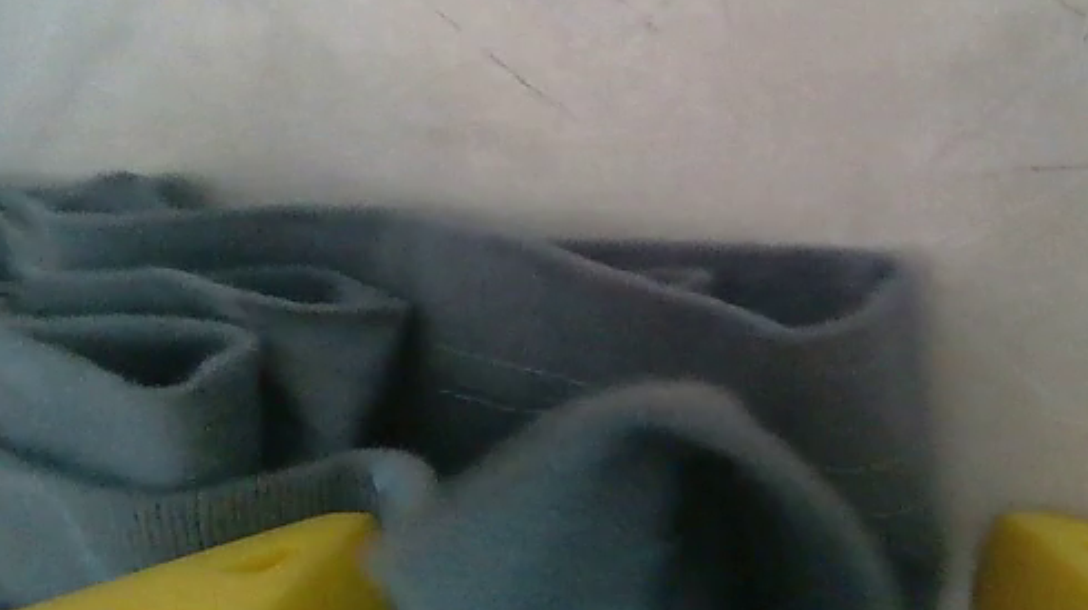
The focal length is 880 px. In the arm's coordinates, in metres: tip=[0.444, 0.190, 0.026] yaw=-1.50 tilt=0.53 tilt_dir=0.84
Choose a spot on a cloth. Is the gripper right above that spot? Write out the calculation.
Cloth: at (636, 458)
Spot straight below the gripper: (687, 558)
Offset right in the image ≈ -0.002 m
Offset up in the image ≈ 0.013 m
Image right, in the arm's axes = (cos(yaw), sin(yaw)) = (cos(-1.50), sin(-1.50)) = (0.071, -0.997)
Image up, in the arm's axes = (-sin(yaw), cos(yaw)) = (0.997, 0.071)
Move = offset right × image right + offset up × image up = -0.002 × (0.071, -0.997) + 0.013 × (0.997, 0.071) = (0.013, 0.003) m
Target = tip + move = (0.444, 0.190) + (0.013, 0.003) = (0.457, 0.193) m
Length of the move = √(0.013² + 0.003²) = 0.013 m
Lined up (within 0.02 m)? 0.013 < 0.02, so yes
